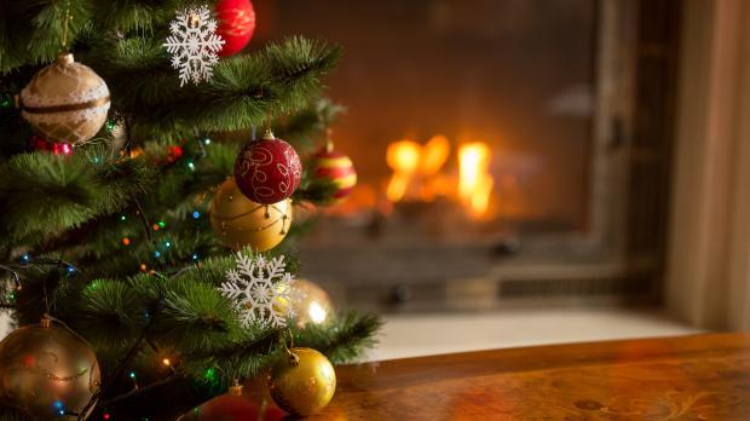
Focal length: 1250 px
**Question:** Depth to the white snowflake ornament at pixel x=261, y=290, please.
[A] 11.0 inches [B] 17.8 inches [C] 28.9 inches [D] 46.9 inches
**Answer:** D

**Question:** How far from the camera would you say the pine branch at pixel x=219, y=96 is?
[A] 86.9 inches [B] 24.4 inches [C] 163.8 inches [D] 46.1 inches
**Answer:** D

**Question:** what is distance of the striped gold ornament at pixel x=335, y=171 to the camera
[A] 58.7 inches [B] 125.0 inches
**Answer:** A

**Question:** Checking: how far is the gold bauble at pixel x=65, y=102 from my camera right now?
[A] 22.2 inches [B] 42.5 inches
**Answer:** B

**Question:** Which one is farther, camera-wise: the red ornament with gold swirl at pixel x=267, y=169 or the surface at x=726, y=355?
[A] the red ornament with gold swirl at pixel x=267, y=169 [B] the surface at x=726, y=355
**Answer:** B

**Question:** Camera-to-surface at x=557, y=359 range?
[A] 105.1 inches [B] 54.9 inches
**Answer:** B

